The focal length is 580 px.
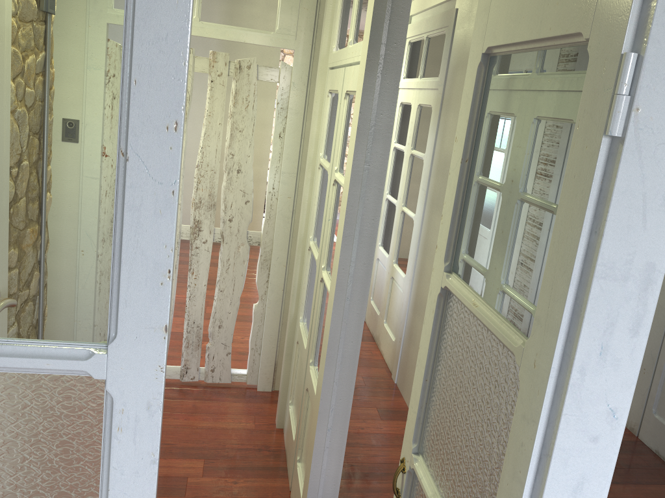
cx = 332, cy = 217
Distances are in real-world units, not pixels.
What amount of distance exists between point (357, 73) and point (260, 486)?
207 cm

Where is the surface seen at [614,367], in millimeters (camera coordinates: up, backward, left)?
(-203, -772, -379)

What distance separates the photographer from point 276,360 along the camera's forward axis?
3.77 meters

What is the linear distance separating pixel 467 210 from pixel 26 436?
841 millimetres

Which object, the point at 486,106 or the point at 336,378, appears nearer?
the point at 486,106

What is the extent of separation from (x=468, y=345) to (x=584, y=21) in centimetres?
61

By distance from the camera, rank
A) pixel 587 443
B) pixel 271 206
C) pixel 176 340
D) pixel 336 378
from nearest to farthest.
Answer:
pixel 587 443 < pixel 336 378 < pixel 271 206 < pixel 176 340

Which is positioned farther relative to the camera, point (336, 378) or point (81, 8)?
point (336, 378)

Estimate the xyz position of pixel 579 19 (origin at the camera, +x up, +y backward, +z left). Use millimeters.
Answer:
(276, -801, -344)

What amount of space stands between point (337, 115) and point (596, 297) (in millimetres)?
1881

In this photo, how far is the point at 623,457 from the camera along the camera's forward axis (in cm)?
356

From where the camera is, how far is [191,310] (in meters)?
3.65

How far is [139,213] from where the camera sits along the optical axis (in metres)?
0.65

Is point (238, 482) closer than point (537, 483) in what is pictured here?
No

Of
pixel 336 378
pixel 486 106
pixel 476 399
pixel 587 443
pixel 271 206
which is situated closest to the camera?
pixel 587 443

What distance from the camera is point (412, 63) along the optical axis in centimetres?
480

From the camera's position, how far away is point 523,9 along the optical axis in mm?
968

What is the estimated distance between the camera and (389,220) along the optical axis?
5.08 metres

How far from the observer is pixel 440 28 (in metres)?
3.90

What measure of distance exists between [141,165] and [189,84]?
2.87m

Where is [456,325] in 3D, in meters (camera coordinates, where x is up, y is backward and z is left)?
(-0.22, -1.16, -0.25)

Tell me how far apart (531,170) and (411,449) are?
731 mm

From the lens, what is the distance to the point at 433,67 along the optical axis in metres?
7.07
